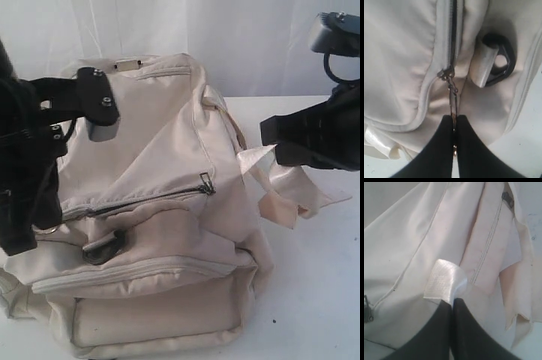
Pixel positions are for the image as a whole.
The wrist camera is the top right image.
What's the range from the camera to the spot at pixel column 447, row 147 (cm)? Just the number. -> 8.4
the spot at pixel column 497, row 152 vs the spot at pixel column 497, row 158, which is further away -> spot at pixel column 497, row 152
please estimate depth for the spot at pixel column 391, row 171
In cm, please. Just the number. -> 36.1
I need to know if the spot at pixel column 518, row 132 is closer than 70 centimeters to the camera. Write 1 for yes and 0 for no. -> 1
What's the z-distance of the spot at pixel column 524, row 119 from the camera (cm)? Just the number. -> 31.5
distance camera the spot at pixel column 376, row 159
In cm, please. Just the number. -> 35.5
